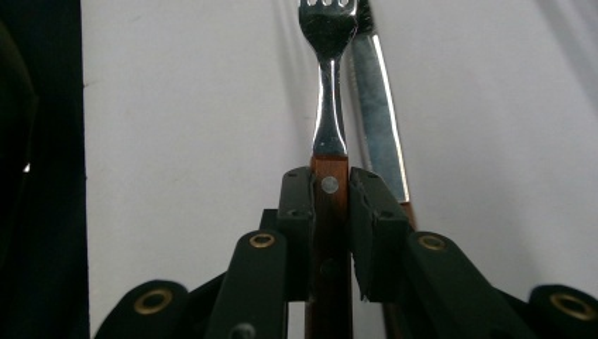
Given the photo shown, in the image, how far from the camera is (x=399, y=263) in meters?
0.070

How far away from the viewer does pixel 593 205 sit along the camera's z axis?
0.122 m

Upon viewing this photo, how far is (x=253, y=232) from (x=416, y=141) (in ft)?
0.301

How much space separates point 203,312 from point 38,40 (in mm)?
191

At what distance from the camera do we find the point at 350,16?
0.094 metres

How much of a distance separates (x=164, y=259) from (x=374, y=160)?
96mm

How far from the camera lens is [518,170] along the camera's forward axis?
12.7cm

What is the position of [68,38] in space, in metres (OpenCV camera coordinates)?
(-0.126, -0.071, 0.166)

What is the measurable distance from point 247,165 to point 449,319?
0.102 metres

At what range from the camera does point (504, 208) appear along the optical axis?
0.404 ft

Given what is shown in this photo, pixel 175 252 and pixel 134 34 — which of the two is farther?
pixel 134 34

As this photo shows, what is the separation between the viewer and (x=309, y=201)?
0.255 feet

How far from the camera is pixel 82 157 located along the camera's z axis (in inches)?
5.75

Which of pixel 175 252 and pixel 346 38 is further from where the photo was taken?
pixel 175 252

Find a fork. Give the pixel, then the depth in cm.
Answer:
(329, 106), 9.3 cm

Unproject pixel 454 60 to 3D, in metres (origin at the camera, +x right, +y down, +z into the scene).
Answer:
(0.074, -0.052, 0.145)

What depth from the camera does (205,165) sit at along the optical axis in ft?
0.448

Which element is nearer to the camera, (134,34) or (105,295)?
(105,295)
